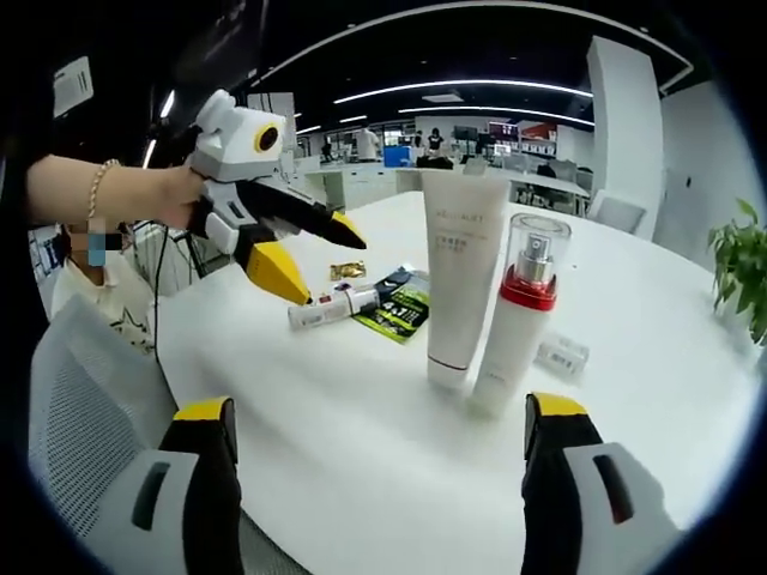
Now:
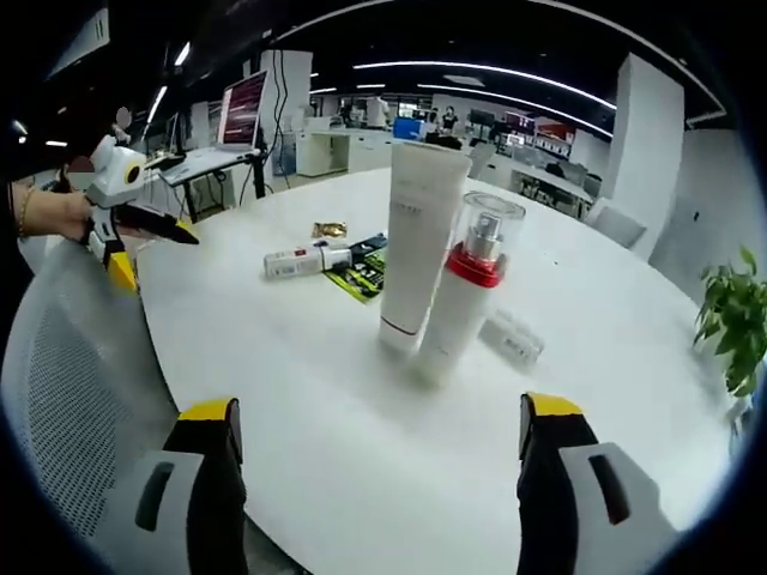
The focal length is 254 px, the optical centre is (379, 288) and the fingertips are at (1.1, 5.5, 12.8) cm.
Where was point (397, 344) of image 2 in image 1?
[448, 381]
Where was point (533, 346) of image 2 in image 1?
[579, 356]
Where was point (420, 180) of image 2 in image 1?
[459, 210]
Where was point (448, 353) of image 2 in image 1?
[506, 384]
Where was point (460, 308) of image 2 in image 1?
[516, 335]
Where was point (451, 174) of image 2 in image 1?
[490, 199]
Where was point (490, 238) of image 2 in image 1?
[541, 260]
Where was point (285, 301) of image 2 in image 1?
[317, 351]
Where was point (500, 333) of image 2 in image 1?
[546, 349]
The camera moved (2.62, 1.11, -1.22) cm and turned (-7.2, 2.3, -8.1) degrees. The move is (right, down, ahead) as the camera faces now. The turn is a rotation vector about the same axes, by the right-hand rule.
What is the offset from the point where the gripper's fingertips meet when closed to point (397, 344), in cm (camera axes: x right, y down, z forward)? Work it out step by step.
Same point in image 1: (448, 381)
Lens distortion: too large to triangulate
Depth by eye ≈ 24.9 cm
Right of the camera = (x - centre x) · depth / focal length = (397 - 379) · 24.9 / 254 = 1.8 cm
Down from the camera = (y - centre y) · depth / focal length = (344 - 288) · 24.9 / 254 = 5.5 cm
From the fingertips = (right, down, depth) - fingertips = (1.8, 5.5, 24.9) - (1.1, 5.5, 12.8) = (0.7, 0.0, 12.1) cm
Would closing now pinch that exact spot? no
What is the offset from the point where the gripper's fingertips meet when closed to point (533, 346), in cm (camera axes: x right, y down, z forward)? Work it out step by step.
Same point in image 1: (579, 356)
Lens distortion: too large to triangulate
Depth by eye ≈ 22.7 cm
Right of the camera ≈ 16.2 cm
Down from the camera ≈ 6.1 cm
From the fingertips = (right, down, depth) - fingertips = (16.2, 6.1, 22.7) - (1.1, 5.5, 12.8) = (15.1, 0.6, 9.9) cm
Would closing now pinch that exact spot? no
